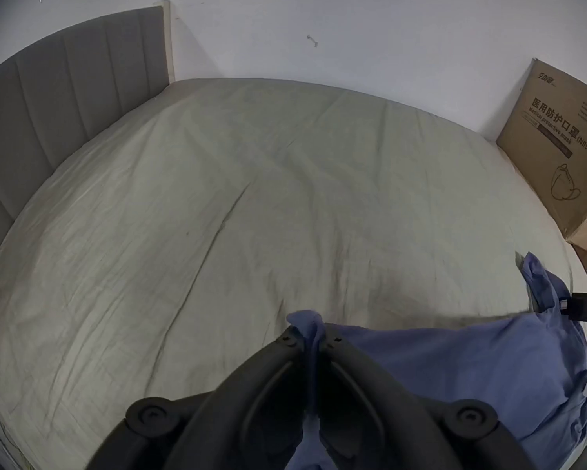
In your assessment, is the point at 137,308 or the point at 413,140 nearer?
the point at 137,308

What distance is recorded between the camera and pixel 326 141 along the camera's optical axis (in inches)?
16.03

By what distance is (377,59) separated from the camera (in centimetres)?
60.9

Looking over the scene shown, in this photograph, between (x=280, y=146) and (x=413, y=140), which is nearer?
(x=280, y=146)

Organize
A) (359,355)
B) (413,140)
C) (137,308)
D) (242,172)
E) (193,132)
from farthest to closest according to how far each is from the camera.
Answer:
(413,140) → (193,132) → (242,172) → (137,308) → (359,355)

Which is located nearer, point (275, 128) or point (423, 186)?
point (423, 186)

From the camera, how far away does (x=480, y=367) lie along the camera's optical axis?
14.6 centimetres

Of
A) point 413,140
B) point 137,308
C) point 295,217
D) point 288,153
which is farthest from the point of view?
point 413,140

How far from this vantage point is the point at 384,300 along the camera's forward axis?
8.57 inches

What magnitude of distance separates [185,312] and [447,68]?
3.449 ft

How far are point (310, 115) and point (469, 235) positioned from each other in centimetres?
43.6

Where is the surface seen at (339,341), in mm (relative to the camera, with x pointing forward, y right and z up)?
(86, 19, -46)

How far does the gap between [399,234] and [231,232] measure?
216mm

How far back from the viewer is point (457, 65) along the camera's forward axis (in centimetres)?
52.5

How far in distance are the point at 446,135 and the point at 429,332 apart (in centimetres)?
65.9

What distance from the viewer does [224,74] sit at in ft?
2.40

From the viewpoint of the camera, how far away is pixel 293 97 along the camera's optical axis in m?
0.57

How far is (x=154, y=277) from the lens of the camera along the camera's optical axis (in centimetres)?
21.5

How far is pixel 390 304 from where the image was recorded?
0.706 ft

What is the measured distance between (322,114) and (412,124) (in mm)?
293

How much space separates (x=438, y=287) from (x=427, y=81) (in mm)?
839

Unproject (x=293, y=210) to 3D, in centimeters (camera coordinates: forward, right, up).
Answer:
(28.7, -0.1, 3.2)

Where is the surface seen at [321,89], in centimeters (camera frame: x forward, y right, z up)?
(65.9, 8.8, 50.1)
